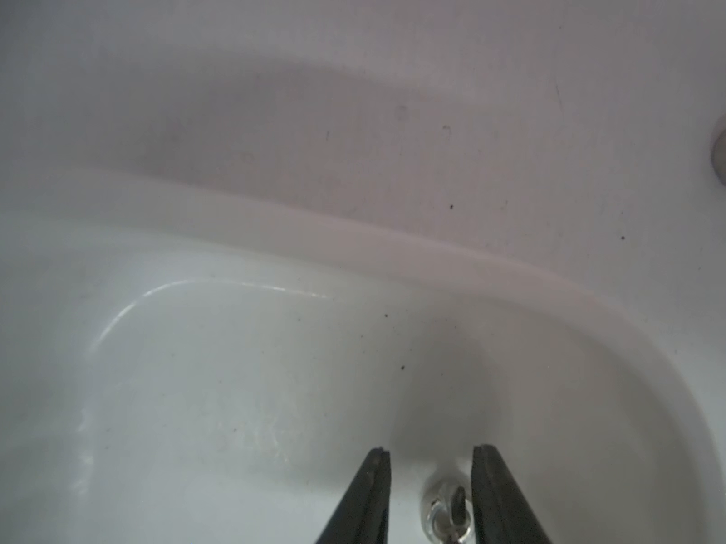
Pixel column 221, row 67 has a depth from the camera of 96 millimeters.
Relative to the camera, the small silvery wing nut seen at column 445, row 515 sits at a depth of 98 millimeters.
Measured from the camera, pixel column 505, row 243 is 96 millimeters away.
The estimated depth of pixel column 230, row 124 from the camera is 97 millimeters.
